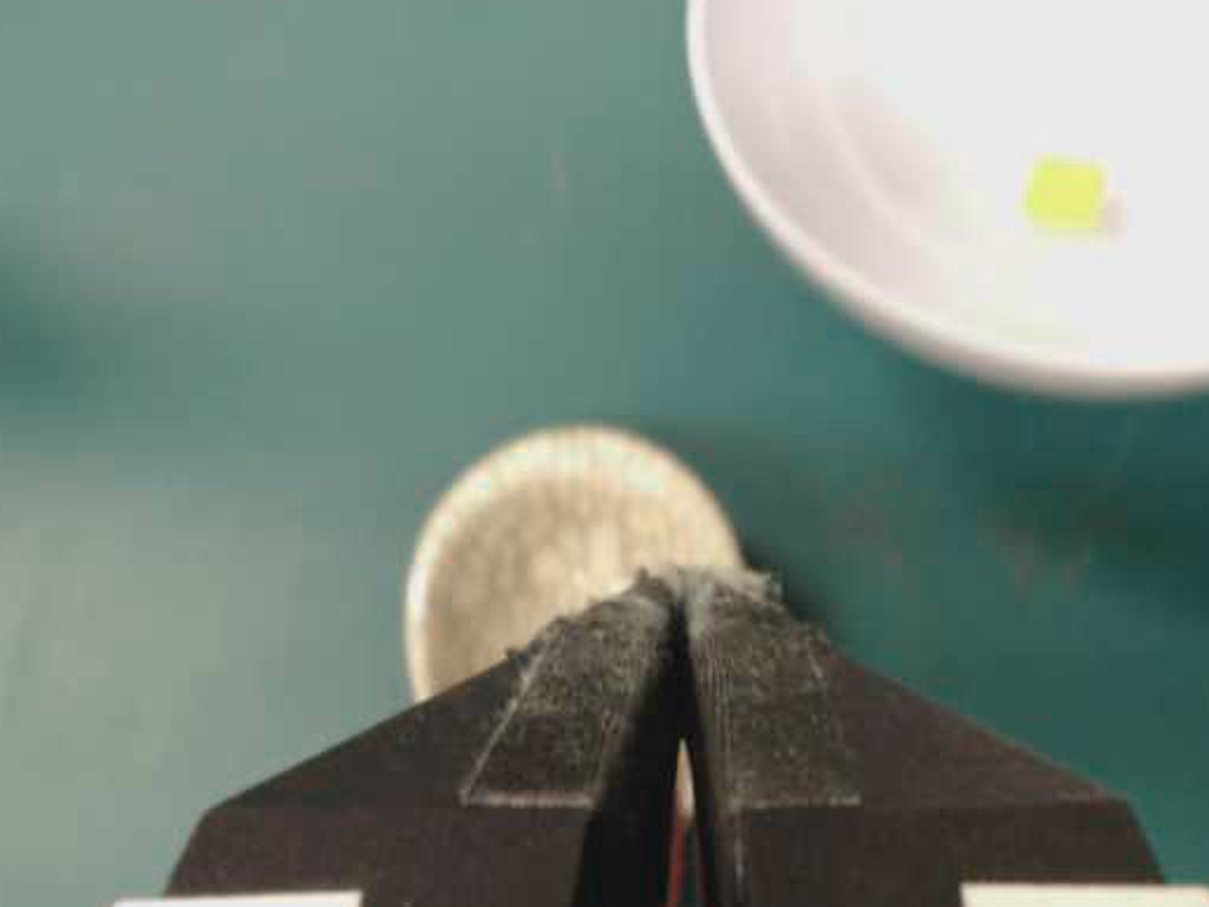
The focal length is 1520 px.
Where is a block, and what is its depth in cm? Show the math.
Pixel: (1067, 195)
Endpoints: (1027, 190), (1104, 198)
Apparent span = sqrt((1104 - 1027)^2 + (198 - 190)^2) = 77 px
Actual span: about 1.6 cm
Depth = focal length * actual span / apparent span = 1520 * 1.6 / 77 = 31.6 cm
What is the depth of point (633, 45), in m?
0.375
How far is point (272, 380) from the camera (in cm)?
34.1
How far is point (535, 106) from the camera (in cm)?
36.9
